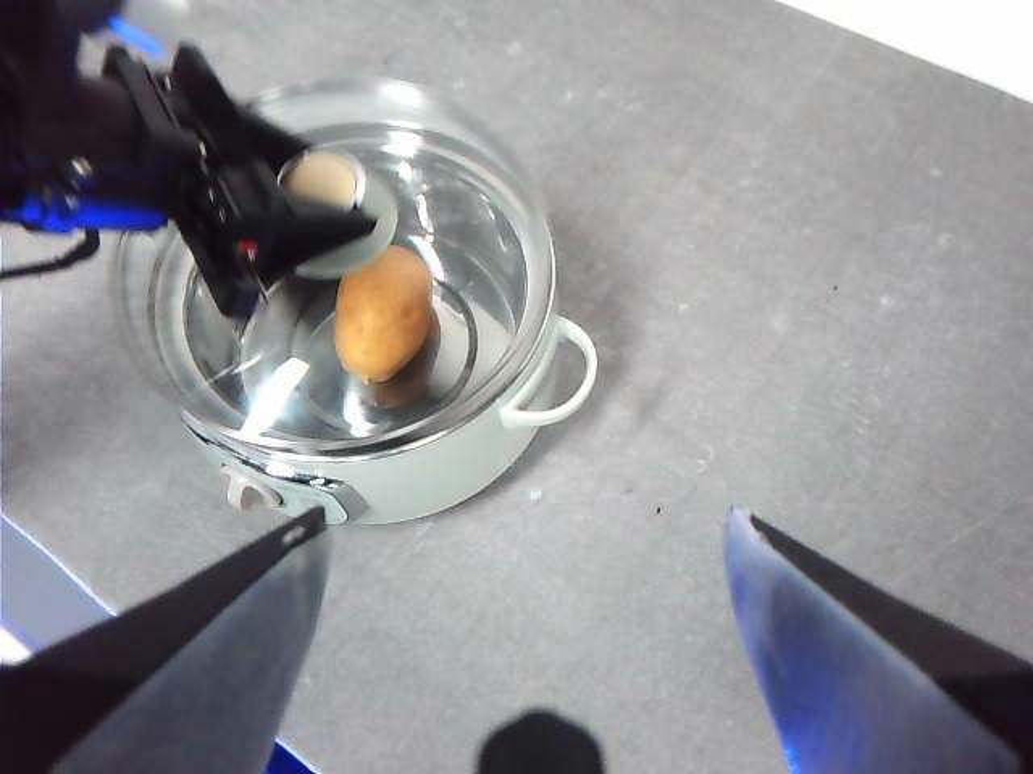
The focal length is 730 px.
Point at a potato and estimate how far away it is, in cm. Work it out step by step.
Location: (384, 315)
Edge pixels: (336, 313), (431, 313)
Size in the image = 431 - 336 = 95 px
True size ≈ 6.0 cm
Depth = focal length · true size / size in the image = 730 · 6.0 / 95 = 46.1 cm
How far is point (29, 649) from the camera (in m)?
0.47
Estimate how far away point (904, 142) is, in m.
0.64
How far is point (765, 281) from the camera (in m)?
0.58
